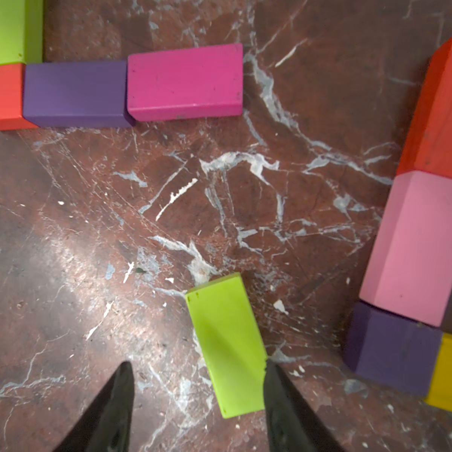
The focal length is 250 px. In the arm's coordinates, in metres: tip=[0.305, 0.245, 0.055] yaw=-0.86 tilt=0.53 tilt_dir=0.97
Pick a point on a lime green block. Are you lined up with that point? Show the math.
Lime green block: pixel (218, 305)
Going straight down, the gripper lands at: (207, 339)
Gap right in the image ≈ 0.006 m
Gap up in the image ≈ 0.016 m
Image right, in the arm's axes = (cos(yaw), sin(yaw)) = (cos(-0.86), sin(-0.86)) = (0.652, -0.758)
Image up, in the arm's axes = (-sin(yaw), cos(yaw)) = (0.758, 0.652)
Move = gap right × image right + gap up × image up = 0.006 × (0.652, -0.758) + 0.016 × (0.758, 0.652) = (0.016, 0.006) m
Target = tip + move = (0.305, 0.245) + (0.016, 0.006) = (0.321, 0.251) m
Length of the move = √(0.016² + 0.006²) = 0.017 m
Lined up (within 0.02 m)? 0.017 < 0.02, so yes
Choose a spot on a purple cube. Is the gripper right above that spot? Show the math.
Purple cube: pixel (75, 95)
Going straight down, the gripper lands at: (207, 339)
Gap right in the image ≈ -0.073 m
Gap up in the image ≈ 0.119 m
Image right, in the arm's axes = (cos(yaw), sin(yaw)) = (cos(-0.86), sin(-0.86)) = (0.652, -0.758)
Image up, in the arm's axes = (-sin(yaw), cos(yaw)) = (0.758, 0.652)
Move = gap right × image right + gap up × image up = -0.073 × (0.652, -0.758) + 0.119 × (0.758, 0.652) = (0.043, 0.133) m
Target = tip + move = (0.305, 0.245) + (0.043, 0.133) = (0.348, 0.378) m
Length of the move = √(0.043² + 0.133²) = 0.140 m
Lined up (within 0.02 m)? 0.140 ≥ 0.02, so no
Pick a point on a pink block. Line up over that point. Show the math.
Pink block: pixel (180, 83)
Going straight down, the gripper lands at: (207, 339)
Gap right in the image ≈ -0.014 m
Gap up in the image ≈ 0.120 m
Image right, in the arm's axes = (cos(yaw), sin(yaw)) = (cos(-0.86), sin(-0.86)) = (0.652, -0.758)
Image up, in the arm's axes = (-sin(yaw), cos(yaw)) = (0.758, 0.652)
Move = gap right × image right + gap up × image up = -0.014 × (0.652, -0.758) + 0.120 × (0.758, 0.652) = (0.082, 0.089) m
Target = tip + move = (0.305, 0.245) + (0.082, 0.089) = (0.387, 0.334) m
Length of the move = √(0.082² + 0.089²) = 0.121 m
Lined up before moving (within 0.02 m)? 0.121 ≥ 0.02, so no
